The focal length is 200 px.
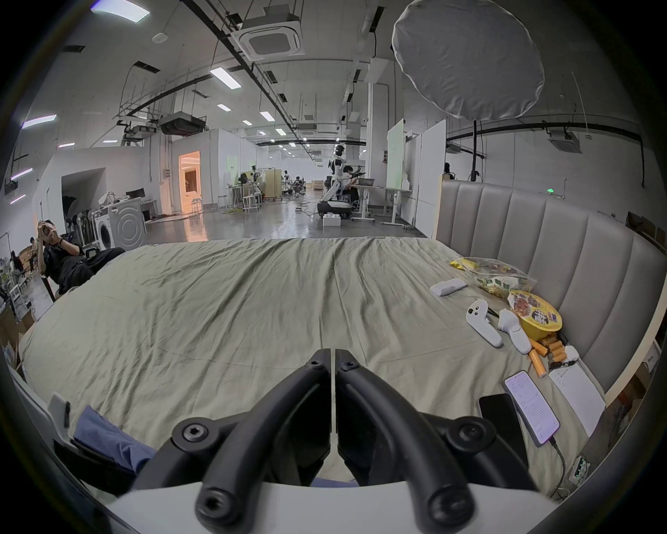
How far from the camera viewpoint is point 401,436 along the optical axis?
43 millimetres

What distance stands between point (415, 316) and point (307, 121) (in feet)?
26.77

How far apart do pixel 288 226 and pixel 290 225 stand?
127mm

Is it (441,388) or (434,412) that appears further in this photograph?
(441,388)

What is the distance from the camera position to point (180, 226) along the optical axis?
3.96 metres

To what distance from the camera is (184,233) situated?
346.7cm

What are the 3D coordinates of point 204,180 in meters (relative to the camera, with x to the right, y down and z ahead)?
(-4.574, -3.056, 5.558)

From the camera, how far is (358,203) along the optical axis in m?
5.00

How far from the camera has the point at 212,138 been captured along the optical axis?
5.03 metres

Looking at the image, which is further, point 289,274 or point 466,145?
point 466,145

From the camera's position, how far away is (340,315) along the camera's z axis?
44.0 centimetres

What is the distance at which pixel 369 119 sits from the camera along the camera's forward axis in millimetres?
4740

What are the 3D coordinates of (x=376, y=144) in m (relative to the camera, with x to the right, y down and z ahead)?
(1.219, -3.520, 4.862)

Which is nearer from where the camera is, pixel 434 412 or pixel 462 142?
pixel 434 412

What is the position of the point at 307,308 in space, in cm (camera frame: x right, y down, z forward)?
(-6.1, 9.8, 45.8)

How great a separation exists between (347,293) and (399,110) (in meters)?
6.50

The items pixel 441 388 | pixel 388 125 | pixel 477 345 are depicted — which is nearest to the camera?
pixel 441 388

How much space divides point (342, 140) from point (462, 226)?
23.180 feet

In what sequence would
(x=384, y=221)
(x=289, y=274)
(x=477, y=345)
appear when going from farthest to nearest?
(x=384, y=221), (x=289, y=274), (x=477, y=345)

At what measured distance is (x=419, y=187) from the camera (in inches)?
119.21

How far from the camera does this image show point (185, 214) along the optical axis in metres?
5.12

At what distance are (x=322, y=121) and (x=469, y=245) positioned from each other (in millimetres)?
7736

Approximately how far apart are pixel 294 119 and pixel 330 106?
1464 mm
